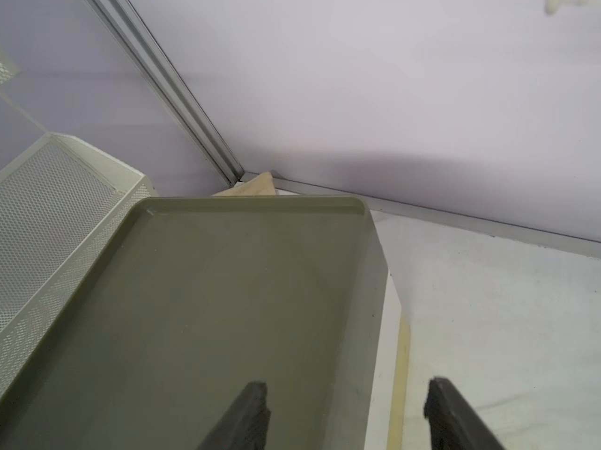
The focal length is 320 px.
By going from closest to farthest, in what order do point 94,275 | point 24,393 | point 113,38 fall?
point 24,393, point 94,275, point 113,38

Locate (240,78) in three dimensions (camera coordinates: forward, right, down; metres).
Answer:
(0.441, -0.078, -0.186)

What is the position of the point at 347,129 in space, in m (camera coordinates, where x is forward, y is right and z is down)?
(0.404, 0.064, -0.116)

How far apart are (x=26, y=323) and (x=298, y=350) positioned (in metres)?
0.287

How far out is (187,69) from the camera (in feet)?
1.619

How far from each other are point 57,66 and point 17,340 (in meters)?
0.304

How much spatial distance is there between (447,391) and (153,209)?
0.253 meters

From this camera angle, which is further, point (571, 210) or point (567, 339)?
point (571, 210)

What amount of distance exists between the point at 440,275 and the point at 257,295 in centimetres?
26.1

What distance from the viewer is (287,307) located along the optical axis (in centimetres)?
17.4

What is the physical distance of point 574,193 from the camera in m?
0.294

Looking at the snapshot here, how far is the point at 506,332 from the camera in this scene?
0.301 m

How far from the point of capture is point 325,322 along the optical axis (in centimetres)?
15.9

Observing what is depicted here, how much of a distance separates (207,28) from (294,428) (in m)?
0.417

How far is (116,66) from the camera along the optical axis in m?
0.475

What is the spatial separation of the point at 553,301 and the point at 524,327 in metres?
0.041

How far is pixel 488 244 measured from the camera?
0.357 metres

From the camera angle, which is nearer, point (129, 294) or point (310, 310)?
point (310, 310)

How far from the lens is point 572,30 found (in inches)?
7.92

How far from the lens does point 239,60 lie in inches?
16.26

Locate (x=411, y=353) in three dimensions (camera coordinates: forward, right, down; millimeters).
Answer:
(330, 121, 129)

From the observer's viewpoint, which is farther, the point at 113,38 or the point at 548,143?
the point at 113,38

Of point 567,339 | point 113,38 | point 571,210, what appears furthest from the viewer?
point 113,38
